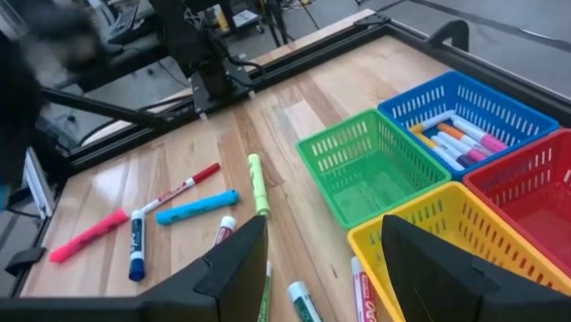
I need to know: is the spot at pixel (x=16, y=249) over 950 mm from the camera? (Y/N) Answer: Y
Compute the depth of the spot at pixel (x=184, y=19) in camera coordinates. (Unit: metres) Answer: 0.556
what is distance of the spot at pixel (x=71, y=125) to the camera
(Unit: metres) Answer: 3.296
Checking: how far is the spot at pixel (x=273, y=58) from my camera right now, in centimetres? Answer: 74.3
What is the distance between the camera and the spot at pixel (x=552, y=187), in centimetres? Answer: 30.9
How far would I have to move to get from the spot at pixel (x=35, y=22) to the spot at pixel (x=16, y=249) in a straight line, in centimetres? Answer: 245.2
